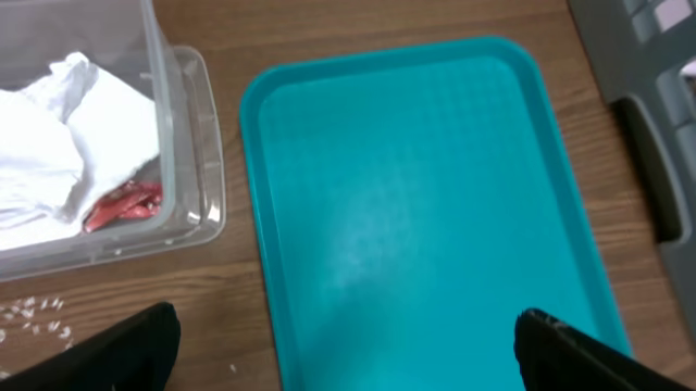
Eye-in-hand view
aim check on the teal tray at (x=424, y=232), tolerance 5cm
1. No
2. Yes
Answer:
1
